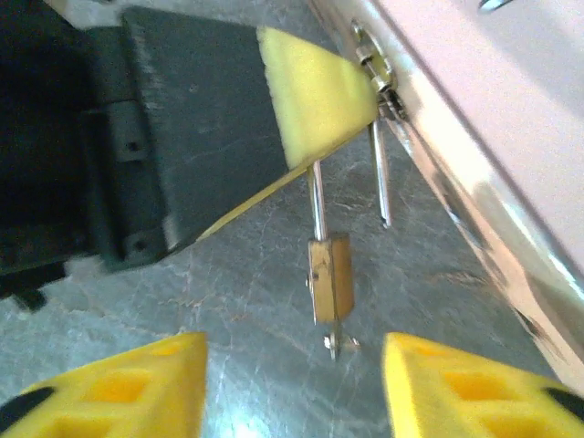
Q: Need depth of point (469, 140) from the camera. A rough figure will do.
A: Somewhere near 7cm.
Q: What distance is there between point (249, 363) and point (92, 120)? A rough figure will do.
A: It comes to 12cm.
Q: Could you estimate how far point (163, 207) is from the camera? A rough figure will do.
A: Roughly 9cm from the viewpoint.
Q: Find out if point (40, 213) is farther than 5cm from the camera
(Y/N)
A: Y.
